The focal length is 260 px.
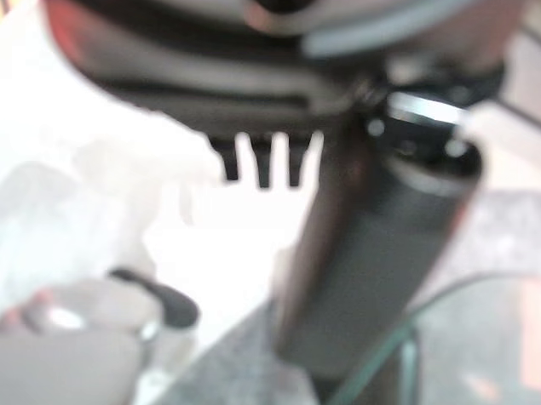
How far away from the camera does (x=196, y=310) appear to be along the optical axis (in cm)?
49.1

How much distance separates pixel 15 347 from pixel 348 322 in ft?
0.562

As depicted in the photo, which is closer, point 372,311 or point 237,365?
point 372,311

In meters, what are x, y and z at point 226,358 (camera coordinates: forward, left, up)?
(0.478, 0.083, -0.293)

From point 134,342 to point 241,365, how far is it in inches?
13.76

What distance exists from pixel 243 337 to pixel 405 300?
1.622 feet

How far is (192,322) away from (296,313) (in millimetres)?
457

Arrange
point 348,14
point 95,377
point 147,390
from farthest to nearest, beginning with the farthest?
point 147,390
point 95,377
point 348,14

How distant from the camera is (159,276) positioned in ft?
1.620

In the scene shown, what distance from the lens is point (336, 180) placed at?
0.061m

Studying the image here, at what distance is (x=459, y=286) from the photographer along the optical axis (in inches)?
10.04

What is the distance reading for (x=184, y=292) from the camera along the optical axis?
0.495 meters

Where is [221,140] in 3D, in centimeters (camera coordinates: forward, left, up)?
(12.8, 2.3, 3.0)

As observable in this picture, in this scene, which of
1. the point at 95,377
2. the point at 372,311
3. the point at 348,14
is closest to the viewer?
the point at 348,14

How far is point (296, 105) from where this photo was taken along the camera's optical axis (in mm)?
53

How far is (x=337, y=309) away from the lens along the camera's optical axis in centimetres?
8.0

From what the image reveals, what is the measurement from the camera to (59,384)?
13.2 cm

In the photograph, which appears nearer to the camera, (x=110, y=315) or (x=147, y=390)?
(x=110, y=315)

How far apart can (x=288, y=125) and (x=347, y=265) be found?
0.038 metres

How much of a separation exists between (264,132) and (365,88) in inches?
1.04

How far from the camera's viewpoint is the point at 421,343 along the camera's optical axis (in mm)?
208

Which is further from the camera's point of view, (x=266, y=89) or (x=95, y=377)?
(x=95, y=377)

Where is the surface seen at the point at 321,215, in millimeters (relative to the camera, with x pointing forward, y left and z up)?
(69, -14, -4)
